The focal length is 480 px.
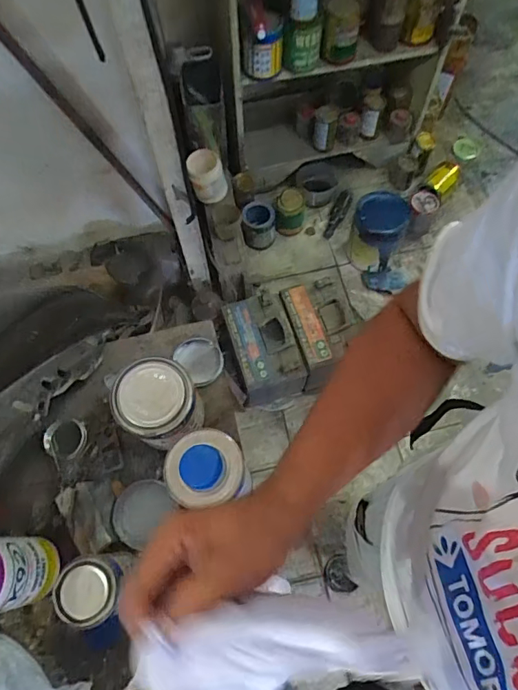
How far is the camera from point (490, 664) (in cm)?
30.4

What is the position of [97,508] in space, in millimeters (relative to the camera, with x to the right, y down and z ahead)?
(-222, 225, 659)

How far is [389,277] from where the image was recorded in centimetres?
167.7

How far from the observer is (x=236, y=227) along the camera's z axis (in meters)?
1.475

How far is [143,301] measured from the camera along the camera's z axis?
5.115 feet

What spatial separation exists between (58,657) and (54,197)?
107.5cm

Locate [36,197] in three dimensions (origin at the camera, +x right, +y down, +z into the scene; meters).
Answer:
(-0.595, -0.393, 1.280)

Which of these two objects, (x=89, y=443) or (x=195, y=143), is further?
(x=195, y=143)

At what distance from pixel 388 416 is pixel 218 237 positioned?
3.668 feet

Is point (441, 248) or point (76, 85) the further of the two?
point (76, 85)

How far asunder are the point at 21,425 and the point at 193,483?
0.234 metres

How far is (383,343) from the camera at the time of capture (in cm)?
39.5

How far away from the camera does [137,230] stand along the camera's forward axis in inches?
57.63

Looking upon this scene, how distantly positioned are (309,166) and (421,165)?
45.6 cm

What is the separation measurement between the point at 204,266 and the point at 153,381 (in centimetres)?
78.8

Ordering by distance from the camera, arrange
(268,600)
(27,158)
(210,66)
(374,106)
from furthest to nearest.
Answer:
(374,106)
(210,66)
(27,158)
(268,600)

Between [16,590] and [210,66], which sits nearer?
[16,590]

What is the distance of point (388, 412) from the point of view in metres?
0.382

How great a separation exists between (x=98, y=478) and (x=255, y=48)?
117.9cm

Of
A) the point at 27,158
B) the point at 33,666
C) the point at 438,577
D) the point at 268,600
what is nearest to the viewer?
the point at 268,600

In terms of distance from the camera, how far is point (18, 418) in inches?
22.58

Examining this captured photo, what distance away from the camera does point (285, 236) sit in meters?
1.742

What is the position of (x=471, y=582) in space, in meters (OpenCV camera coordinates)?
(0.146, 0.163, 0.329)
